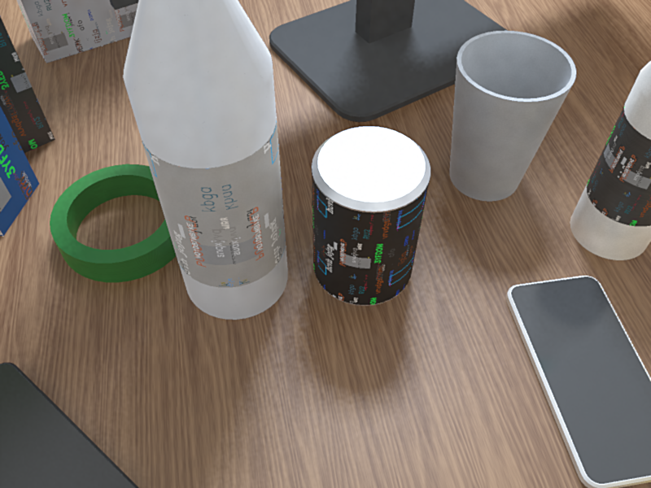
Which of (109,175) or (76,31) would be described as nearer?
(109,175)

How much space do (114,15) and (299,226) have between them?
1.050ft

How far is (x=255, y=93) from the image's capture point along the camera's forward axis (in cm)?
30.9

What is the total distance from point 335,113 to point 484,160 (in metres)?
0.17

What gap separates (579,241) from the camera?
19.24 inches

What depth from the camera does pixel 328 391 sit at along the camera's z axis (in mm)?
411

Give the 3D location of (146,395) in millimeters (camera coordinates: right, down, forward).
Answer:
(-117, 99, 409)

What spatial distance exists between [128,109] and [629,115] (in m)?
0.42

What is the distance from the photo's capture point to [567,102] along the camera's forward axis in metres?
0.60

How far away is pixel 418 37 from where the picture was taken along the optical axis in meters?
0.64

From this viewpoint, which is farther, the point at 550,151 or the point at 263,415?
the point at 550,151

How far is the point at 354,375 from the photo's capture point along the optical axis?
418 mm

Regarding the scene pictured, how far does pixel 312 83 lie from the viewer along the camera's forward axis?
0.60 meters

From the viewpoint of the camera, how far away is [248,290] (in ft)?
1.38

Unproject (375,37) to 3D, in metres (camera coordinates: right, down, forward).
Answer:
(0.051, -0.210, 0.636)

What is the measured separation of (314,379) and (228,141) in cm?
17.8

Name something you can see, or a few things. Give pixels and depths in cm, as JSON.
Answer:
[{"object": "can", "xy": [367, 213], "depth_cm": 37.0}, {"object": "cup", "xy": [499, 121], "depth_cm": 44.0}]

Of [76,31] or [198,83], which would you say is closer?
[198,83]
